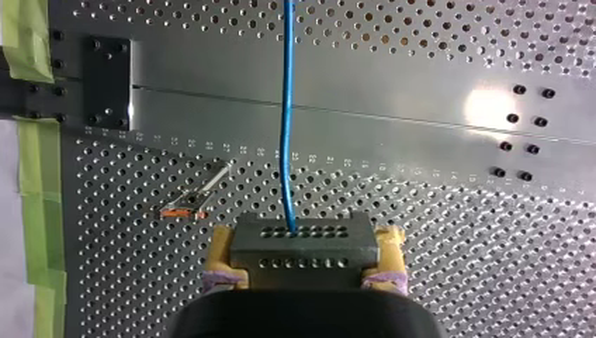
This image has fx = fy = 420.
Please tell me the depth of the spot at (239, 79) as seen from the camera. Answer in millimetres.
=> 463 millimetres
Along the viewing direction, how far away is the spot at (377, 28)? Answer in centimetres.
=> 44.3 centimetres
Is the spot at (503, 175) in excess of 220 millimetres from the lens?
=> yep
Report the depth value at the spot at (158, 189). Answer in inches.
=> 19.7 inches
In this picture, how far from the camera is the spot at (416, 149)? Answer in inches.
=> 18.6 inches
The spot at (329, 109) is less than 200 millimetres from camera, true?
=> nope
